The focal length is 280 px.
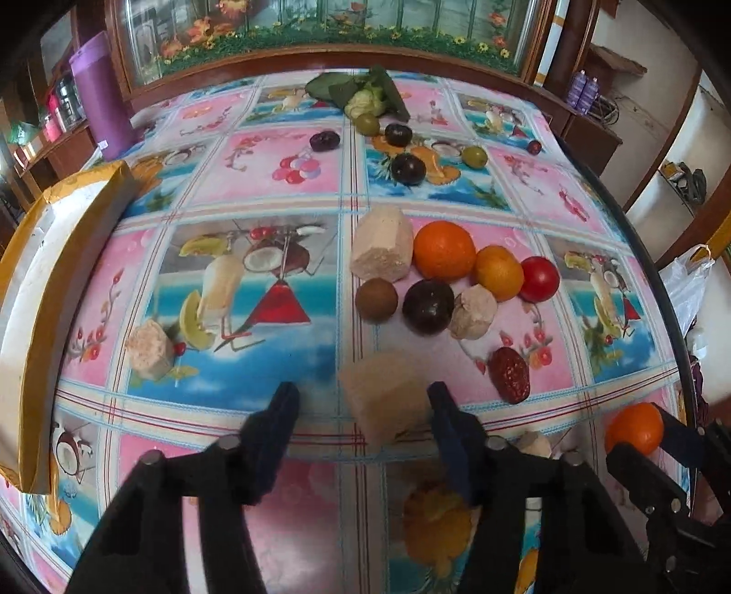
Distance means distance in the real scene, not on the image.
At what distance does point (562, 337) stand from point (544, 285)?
0.039 meters

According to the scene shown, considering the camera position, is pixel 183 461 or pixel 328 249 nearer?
pixel 183 461

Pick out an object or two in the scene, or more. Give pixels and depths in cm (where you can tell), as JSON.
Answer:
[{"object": "tomato", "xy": [540, 279], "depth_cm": 14.2}, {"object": "brown fruit", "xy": [376, 300], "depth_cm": 13.2}, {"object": "purple flask", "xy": [108, 98]}, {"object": "dark plum", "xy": [428, 306], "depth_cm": 13.1}, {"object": "yellow-edged white tray", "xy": [41, 293]}, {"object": "tan cork-like block", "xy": [389, 400], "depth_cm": 9.5}]

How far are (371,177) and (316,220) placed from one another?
0.067 meters

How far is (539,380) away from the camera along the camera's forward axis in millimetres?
135

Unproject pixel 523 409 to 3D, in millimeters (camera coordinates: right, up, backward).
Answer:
(88, -51, -127)

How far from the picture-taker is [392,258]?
0.456 ft

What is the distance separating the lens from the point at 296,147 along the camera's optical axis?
225mm

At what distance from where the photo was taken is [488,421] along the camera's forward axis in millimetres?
124

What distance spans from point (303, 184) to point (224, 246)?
3.07 inches

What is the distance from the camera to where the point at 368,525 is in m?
0.099

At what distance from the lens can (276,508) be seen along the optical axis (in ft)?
0.325

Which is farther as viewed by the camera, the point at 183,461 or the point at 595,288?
the point at 595,288

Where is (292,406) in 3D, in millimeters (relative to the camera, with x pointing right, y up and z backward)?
(-27, -36, -105)

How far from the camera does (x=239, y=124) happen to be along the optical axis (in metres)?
0.256

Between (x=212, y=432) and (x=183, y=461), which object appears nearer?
(x=183, y=461)

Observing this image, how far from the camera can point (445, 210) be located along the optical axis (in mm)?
193

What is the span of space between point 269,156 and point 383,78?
155 mm
